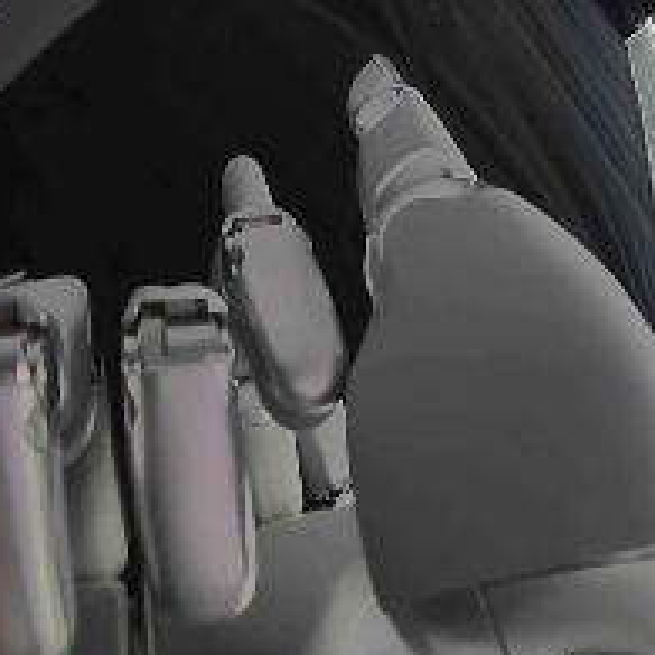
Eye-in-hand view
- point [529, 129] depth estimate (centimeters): 130
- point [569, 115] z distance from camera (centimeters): 152
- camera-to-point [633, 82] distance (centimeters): 234
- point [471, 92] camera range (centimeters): 117
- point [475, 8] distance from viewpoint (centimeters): 131
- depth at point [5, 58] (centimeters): 22
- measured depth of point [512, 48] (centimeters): 139
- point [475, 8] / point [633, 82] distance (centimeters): 186
